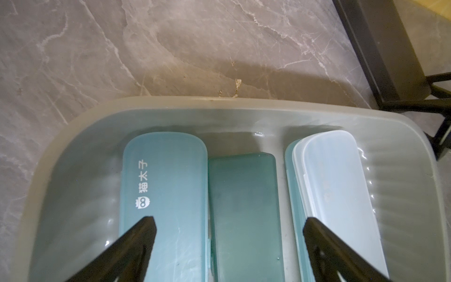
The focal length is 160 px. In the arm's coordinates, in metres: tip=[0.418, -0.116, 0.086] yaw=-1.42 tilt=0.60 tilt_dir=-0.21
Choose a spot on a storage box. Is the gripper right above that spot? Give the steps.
Storage box: pixel (219, 103)
Where the gripper would land: (212, 198)
Error right in the picture ≈ -0.002 m
Error up in the picture ≈ 0.076 m
Picture right, in the arm's axes = (cos(yaw), sin(yaw)) = (cos(-1.42), sin(-1.42)) = (0.150, -0.989)
Picture up, in the arm's axes = (-sin(yaw), cos(yaw)) = (0.989, 0.150)
Move = error right × picture right + error up × picture up = -0.002 × (0.150, -0.989) + 0.076 × (0.989, 0.150) = (0.075, 0.013) m
New position = tip + move = (0.418, -0.116) + (0.075, 0.013) = (0.493, -0.103) m
Length of the move = √(0.075² + 0.013²) = 0.076 m
Lined up (within 0.02 m)? 0.076 ≥ 0.02, so no
